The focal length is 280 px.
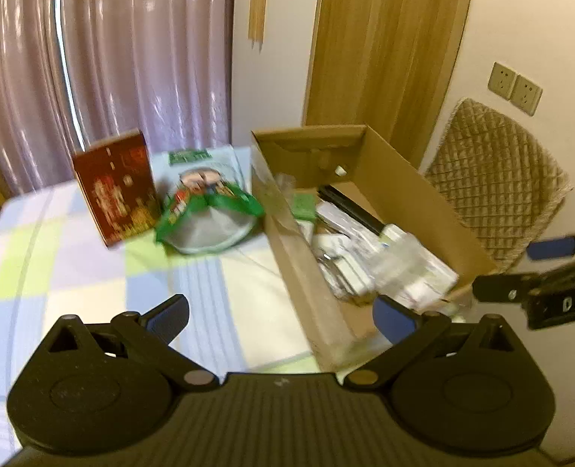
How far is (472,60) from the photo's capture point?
559 mm

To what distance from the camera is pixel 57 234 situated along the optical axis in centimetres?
36.2

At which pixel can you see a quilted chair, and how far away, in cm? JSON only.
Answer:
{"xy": [491, 188], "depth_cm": 58.4}

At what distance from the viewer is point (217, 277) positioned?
14.01 inches

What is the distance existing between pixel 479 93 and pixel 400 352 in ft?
2.766

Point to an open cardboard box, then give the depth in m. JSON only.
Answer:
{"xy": [446, 215], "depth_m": 0.317}

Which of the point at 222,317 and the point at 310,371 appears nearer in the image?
the point at 310,371

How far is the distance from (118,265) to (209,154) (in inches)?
10.71

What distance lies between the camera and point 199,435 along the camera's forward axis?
0.135 ft

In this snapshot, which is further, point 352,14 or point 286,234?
point 352,14

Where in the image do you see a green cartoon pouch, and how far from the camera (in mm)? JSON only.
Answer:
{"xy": [209, 203], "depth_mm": 356}

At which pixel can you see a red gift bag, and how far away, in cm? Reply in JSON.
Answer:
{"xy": [115, 188], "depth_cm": 31.4}

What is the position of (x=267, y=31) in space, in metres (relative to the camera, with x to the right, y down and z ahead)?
(-0.056, -0.589, 0.665)

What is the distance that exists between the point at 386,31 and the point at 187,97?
0.986 m

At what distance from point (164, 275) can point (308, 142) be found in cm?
29.2

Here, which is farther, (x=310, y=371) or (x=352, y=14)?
(x=352, y=14)

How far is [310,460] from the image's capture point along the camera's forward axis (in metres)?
0.037

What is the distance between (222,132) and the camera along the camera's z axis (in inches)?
53.03

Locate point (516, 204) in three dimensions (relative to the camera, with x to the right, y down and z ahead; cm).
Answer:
(56.6, -6.9, 51.8)

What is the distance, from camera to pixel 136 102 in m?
1.087

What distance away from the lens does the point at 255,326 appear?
316mm
